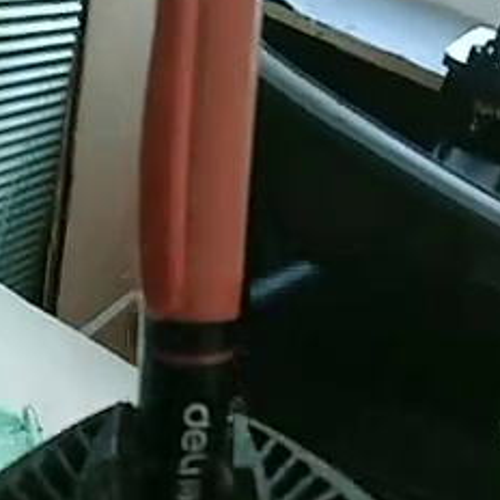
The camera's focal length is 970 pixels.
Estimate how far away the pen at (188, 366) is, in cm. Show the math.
True size ~ 1.2 cm
Endpoints: (140, 363), (232, 369)
Size in the image = sqrt((232 - 140)**2 + (369 - 363)**2) = 92 px
Distance from the camera = focal length * true size / size in the image = 970 * 1.2 / 92 = 12.7 cm
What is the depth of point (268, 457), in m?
0.120
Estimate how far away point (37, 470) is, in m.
0.116
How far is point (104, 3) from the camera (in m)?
1.180
